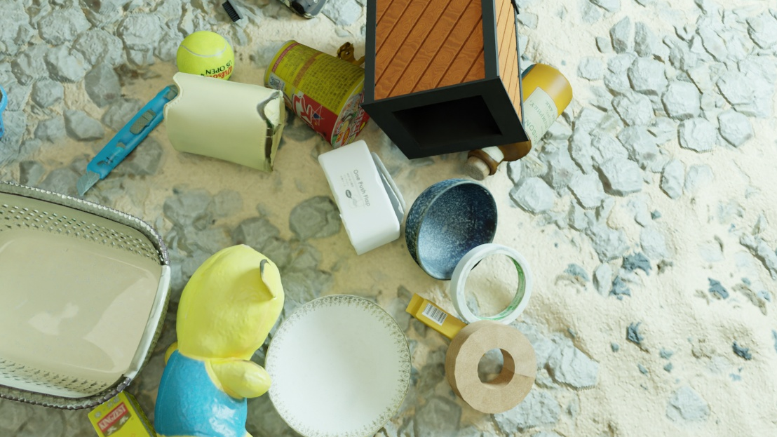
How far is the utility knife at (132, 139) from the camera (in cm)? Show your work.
Edges: (177, 89), (77, 189)
Real size parallel to the image plane ~ 16.3 cm
Apparent size = sqrt((177 - 77)**2 + (189 - 89)**2) = 141 px
Focal length ~ 640 px
Distance from the camera = focal length * real size / apparent size = 640 * 16.3 / 141 = 74.0 cm
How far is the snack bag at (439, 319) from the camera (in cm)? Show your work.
Edges: (409, 301), (458, 333)
Real size parallel to the image plane ~ 6.4 cm
Apparent size = sqrt((458 - 409)**2 + (333 - 301)**2) = 59 px
Distance from the camera = focal length * real size / apparent size = 640 * 6.4 / 59 = 69.4 cm
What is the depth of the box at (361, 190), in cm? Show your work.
Edges: (347, 144), (386, 244)
Real size parallel to the image plane ~ 11.7 cm
Apparent size = sqrt((386 - 347)**2 + (244 - 144)**2) = 107 px
Distance from the camera = focal length * real size / apparent size = 640 * 11.7 / 107 = 70.0 cm
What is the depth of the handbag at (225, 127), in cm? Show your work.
Edges: (164, 106), (282, 134)
Real size parallel to the image plane ~ 13.2 cm
Apparent size = sqrt((282 - 164)**2 + (134 - 106)**2) = 121 px
Distance from the camera = focal length * real size / apparent size = 640 * 13.2 / 121 = 69.8 cm
